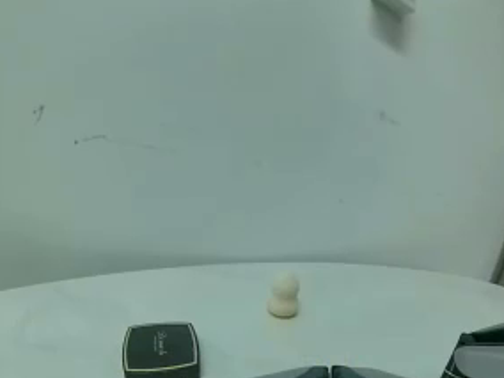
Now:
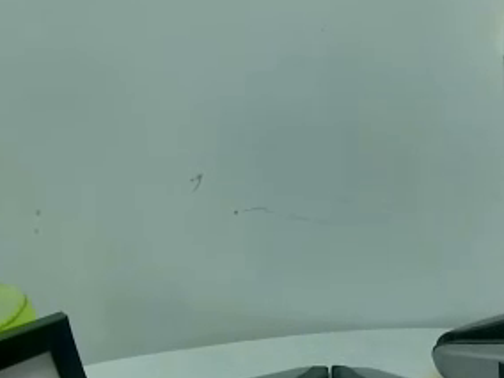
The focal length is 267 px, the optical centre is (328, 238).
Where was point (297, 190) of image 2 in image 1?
[134, 115]
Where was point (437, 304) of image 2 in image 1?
[294, 242]
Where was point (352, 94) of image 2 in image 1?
[196, 21]
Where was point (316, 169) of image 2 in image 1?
[155, 93]
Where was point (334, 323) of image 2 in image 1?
[185, 257]
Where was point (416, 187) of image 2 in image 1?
[264, 114]
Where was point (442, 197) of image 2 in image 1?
[295, 127]
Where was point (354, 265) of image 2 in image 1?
[199, 194]
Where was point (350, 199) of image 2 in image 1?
[191, 124]
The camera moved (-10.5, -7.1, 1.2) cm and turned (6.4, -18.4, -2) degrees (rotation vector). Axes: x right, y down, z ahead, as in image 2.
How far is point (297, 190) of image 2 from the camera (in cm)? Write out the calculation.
In image 1: (134, 115)
Lens distortion: too large to triangulate
Depth ≈ 37.6 cm
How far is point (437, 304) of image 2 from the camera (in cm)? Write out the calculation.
In image 1: (294, 242)
Lens distortion: too large to triangulate
Depth ≈ 49.3 cm
